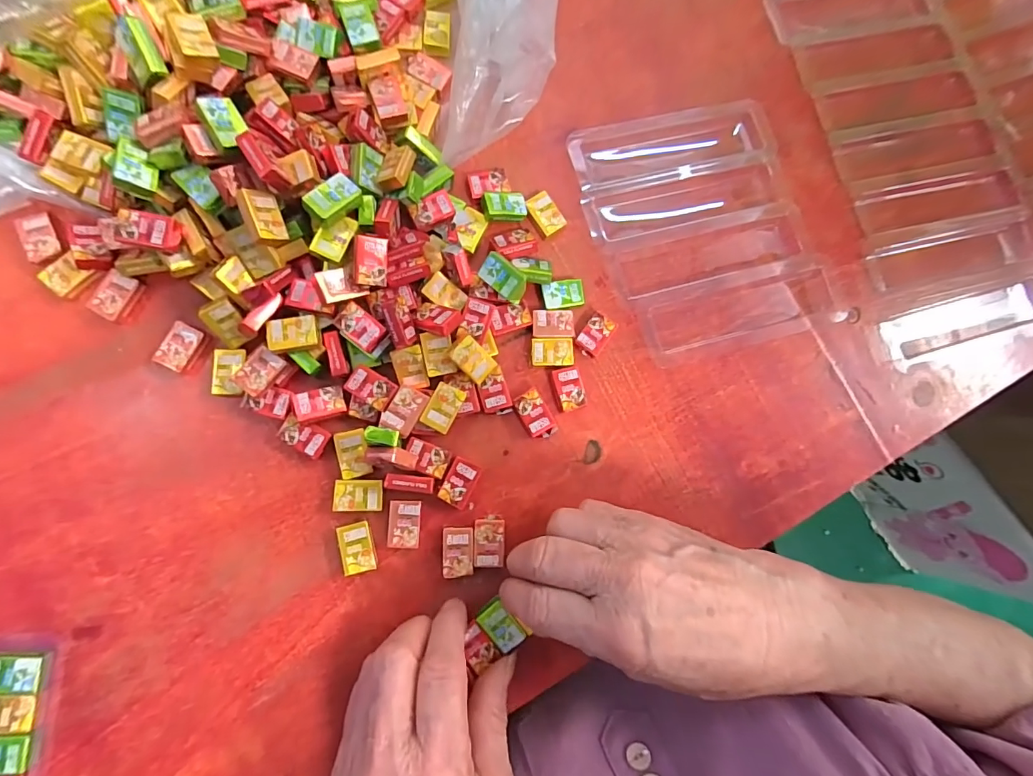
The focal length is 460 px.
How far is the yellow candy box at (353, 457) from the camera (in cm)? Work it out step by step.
Endpoints: (347, 431), (358, 478)
Physical size ~ 2.7 cm
Size in pixels = sqrt((358 - 347)**2 + (478 - 431)**2) = 48 px
Depth = focal length * physical size / size in pixels = 460 * 2.7 / 48 = 25.9 cm
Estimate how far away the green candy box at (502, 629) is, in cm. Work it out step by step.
Endpoints: (483, 607), (518, 647)
Physical size ~ 2.8 cm
Size in pixels = sqrt((518 - 483)**2 + (647 - 607)**2) = 53 px
Depth = focal length * physical size / size in pixels = 460 * 2.8 / 53 = 24.3 cm
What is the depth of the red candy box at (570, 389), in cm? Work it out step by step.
Endpoints: (562, 368), (576, 409)
Physical size ~ 2.6 cm
Size in pixels = sqrt((576 - 562)**2 + (409 - 368)**2) = 43 px
Depth = focal length * physical size / size in pixels = 460 * 2.6 / 43 = 27.8 cm
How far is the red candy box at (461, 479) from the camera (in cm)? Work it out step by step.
Endpoints: (470, 462), (449, 505)
Physical size ~ 2.7 cm
Size in pixels = sqrt((470 - 449)**2 + (505 - 462)**2) = 48 px
Depth = focal length * physical size / size in pixels = 460 * 2.7 / 48 = 25.9 cm
